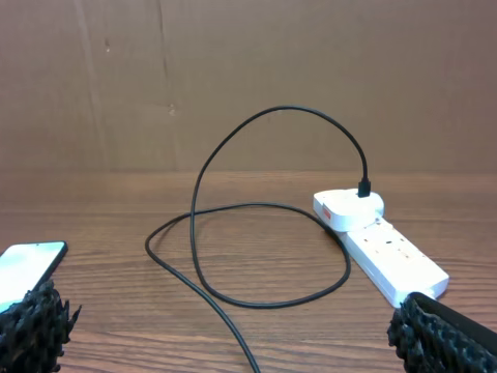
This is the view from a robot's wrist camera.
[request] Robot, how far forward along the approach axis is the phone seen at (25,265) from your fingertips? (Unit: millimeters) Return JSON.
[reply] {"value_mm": 243}
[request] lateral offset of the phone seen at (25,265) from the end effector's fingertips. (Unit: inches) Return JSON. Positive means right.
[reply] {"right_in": -10.0}
